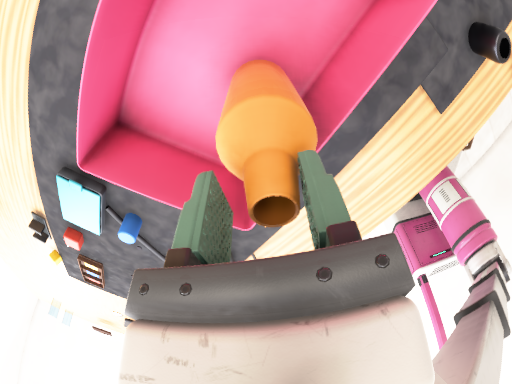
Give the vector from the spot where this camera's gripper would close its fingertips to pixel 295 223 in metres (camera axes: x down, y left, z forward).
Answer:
(0.068, -0.077, 0.317)

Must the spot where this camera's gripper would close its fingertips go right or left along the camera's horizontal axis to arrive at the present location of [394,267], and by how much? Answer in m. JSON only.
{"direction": "right", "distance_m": 0.036}

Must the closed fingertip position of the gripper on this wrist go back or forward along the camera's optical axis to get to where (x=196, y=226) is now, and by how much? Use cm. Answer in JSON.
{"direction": "back", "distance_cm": 3.7}

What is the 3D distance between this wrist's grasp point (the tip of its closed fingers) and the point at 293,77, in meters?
0.179

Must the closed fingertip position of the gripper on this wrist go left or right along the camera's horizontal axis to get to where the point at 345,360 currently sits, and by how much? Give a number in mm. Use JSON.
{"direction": "right", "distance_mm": 18}

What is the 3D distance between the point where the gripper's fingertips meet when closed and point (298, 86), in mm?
180

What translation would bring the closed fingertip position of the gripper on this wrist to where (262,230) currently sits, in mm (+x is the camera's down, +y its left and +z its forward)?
(81, -10, 317)

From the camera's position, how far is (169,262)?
0.081 metres

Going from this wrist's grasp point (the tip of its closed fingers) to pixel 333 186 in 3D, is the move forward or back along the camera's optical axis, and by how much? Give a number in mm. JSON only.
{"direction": "back", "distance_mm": 41}

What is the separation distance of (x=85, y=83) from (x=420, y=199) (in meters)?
1.475

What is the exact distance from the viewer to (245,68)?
0.658 feet

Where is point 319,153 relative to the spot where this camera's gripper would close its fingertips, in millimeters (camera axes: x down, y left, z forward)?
(-54, -92, 193)

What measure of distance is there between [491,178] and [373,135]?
72.47 inches

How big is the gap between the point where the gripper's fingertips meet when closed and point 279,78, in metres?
0.095

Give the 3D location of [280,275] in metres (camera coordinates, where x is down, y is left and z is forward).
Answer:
(0.024, -0.007, 0.062)

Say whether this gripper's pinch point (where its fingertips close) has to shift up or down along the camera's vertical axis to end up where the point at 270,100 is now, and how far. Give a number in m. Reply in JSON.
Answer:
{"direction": "up", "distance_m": 0.050}

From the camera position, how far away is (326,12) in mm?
185

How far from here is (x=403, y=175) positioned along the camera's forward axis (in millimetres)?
365

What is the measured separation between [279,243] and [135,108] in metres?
0.395

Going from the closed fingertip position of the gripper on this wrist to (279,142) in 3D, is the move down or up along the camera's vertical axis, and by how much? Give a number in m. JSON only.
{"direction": "up", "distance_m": 0.023}
